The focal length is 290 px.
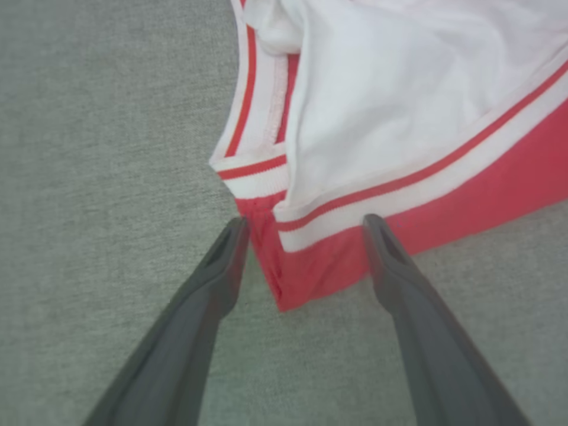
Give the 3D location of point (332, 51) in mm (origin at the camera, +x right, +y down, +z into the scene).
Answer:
(19, -63, 109)

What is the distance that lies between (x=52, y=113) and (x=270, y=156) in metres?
0.108

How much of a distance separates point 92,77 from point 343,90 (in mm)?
122

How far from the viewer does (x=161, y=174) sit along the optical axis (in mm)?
130

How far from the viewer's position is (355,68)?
0.351ft

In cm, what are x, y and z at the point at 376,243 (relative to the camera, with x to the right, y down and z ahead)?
(2.8, 0.9, 8.6)

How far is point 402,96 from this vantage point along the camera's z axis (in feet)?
0.356

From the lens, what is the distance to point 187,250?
0.123 m

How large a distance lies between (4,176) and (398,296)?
6.82 inches

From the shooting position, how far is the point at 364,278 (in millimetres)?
114

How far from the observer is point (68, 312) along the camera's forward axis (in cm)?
12.5

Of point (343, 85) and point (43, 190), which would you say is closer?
point (343, 85)

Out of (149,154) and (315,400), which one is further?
(149,154)

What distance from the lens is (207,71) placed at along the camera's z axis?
0.138 meters

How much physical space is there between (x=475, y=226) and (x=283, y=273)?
80 mm

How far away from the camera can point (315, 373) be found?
0.366 ft

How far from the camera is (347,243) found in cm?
11.1

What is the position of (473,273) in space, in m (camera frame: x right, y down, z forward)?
(0.076, 0.024, 0.108)

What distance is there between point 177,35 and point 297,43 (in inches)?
2.58

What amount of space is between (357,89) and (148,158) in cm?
9.3

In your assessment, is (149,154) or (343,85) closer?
(343,85)
